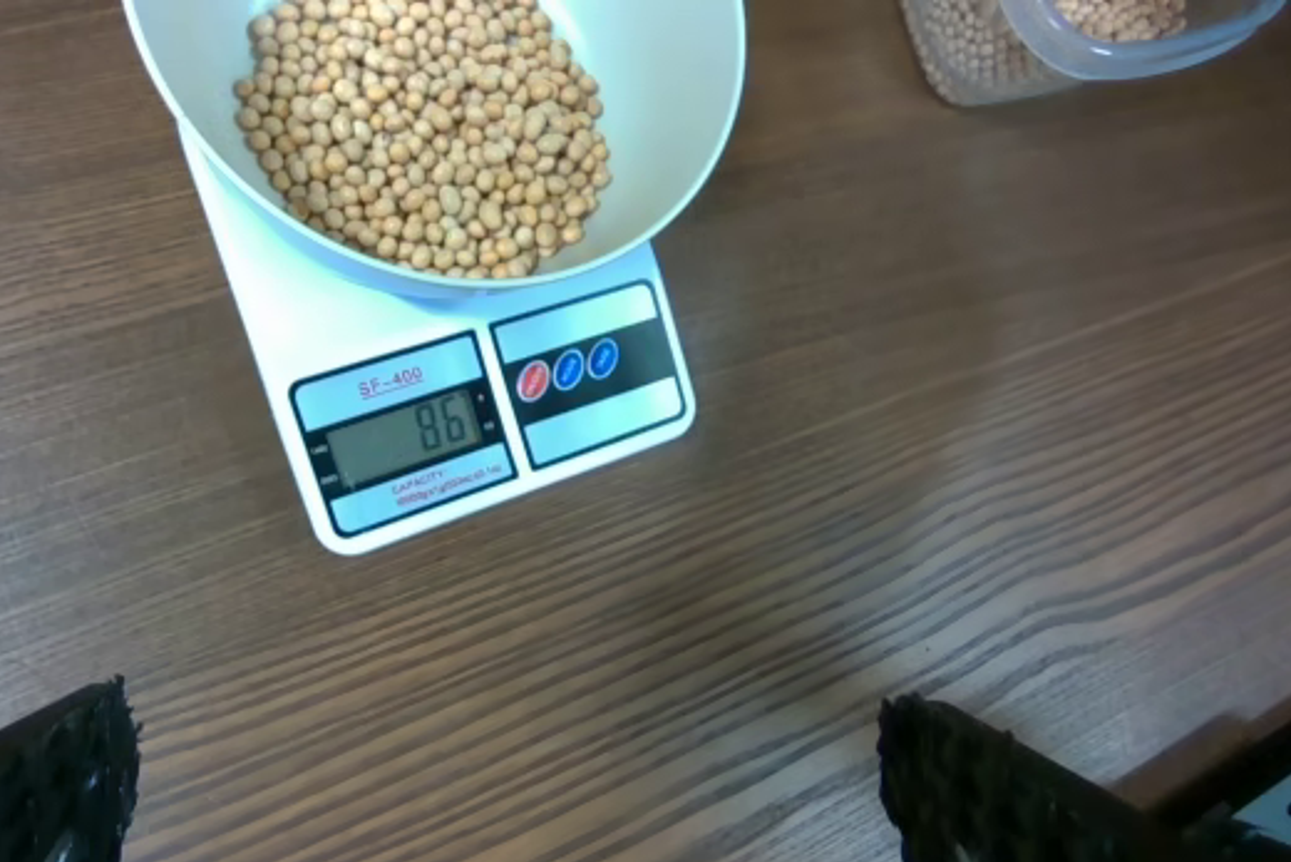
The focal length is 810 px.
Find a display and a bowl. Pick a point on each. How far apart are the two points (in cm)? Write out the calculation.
Display: pixel (418, 433), depth: about 28.3 cm
Bowl: pixel (661, 48), depth: about 26.4 cm
Difference across the image: about 15.1 cm
Depth difference = 28.3 - 26.4 = 1.9 cm
Straight-line distance = sqrt(difference across the image^2 + depth difference^2) = sqrt(15.1^2 + 1.9^2) = 15.2 cm
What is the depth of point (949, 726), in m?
0.087
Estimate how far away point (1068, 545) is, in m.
0.382
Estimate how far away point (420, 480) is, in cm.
28.3
